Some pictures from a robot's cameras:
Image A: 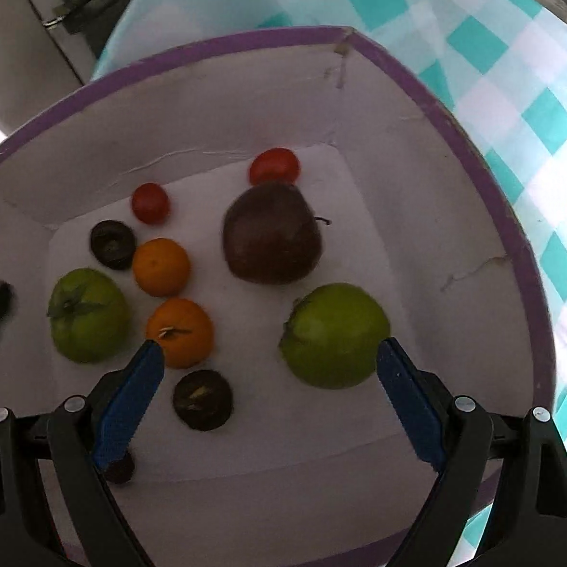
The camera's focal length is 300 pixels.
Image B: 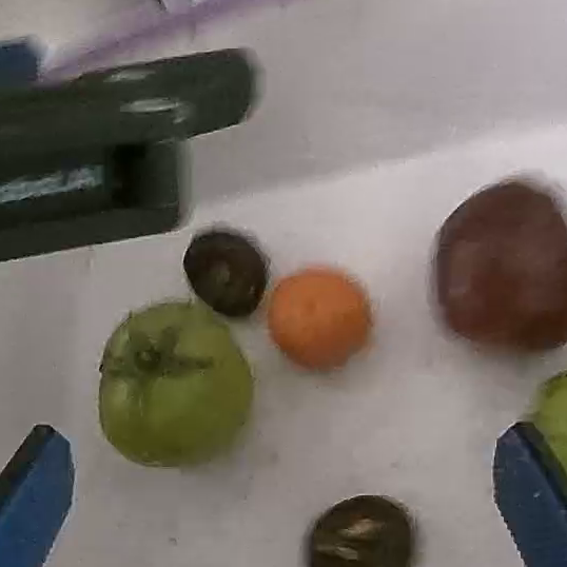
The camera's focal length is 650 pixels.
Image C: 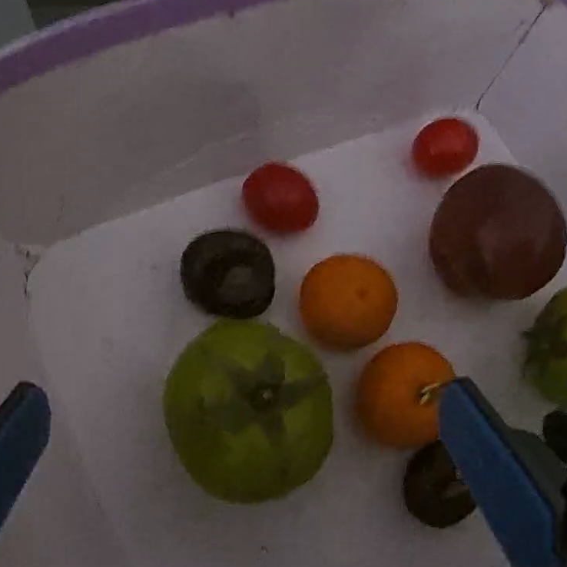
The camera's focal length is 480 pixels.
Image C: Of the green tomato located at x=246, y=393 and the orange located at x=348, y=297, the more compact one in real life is the orange.
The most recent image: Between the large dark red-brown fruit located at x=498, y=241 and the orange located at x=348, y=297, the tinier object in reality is the orange.
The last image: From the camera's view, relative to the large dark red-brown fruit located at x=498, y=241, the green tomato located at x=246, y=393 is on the left.
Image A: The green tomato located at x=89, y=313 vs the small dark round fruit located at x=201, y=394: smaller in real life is the small dark round fruit.
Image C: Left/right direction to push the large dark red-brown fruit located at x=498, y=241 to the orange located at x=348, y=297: left.
